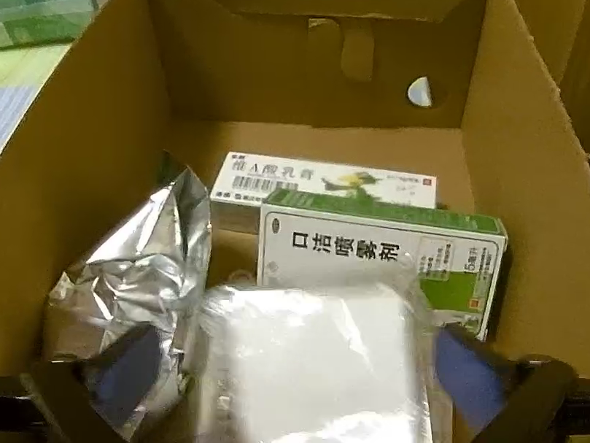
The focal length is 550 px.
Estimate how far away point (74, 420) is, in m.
0.071
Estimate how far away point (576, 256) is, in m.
0.171
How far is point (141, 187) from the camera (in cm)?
32.7
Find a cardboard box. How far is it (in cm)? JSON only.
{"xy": [203, 59], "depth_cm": 34.3}
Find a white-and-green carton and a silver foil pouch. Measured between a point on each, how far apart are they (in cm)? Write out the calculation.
White-and-green carton: at (313, 237), depth ≈ 25.1 cm
Silver foil pouch: at (146, 270), depth ≈ 21.8 cm
Difference in the image plane ≈ 7.0 cm
Depth difference = 25.1 - 21.8 = 3.3 cm
Straight-line distance = sqrt(difference in the image plane^2 + depth difference^2) = sqrt(7.0^2 + 3.3^2) = 7.7 cm
